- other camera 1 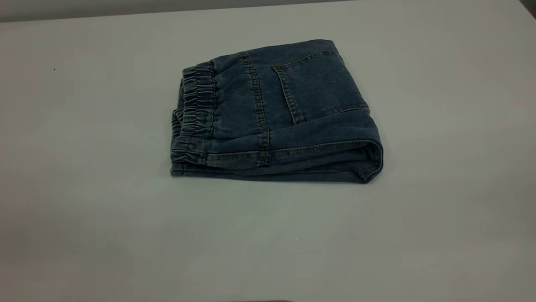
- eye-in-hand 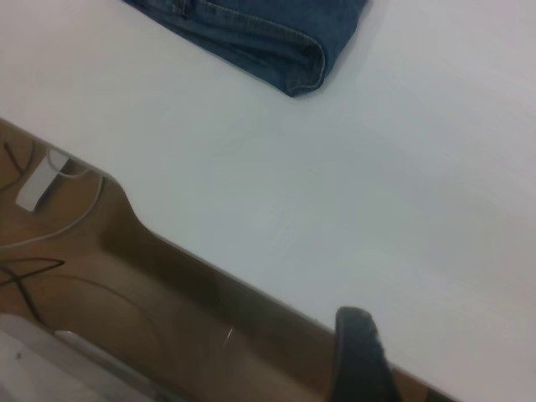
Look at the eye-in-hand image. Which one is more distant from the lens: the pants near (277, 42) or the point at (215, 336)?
The point at (215, 336).
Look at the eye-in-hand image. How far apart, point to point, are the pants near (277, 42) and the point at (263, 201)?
Approx. 0.139 m.
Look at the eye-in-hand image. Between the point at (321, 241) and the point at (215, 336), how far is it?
Approx. 0.751 m.
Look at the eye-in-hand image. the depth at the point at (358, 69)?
Approx. 0.448 m.
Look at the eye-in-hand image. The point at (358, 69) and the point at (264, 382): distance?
Approx. 0.782 m.
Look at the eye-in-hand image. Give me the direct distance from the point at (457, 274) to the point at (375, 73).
Approx. 0.183 m.
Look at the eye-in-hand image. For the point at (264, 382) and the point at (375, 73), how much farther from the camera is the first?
Approx. 0.612 m.
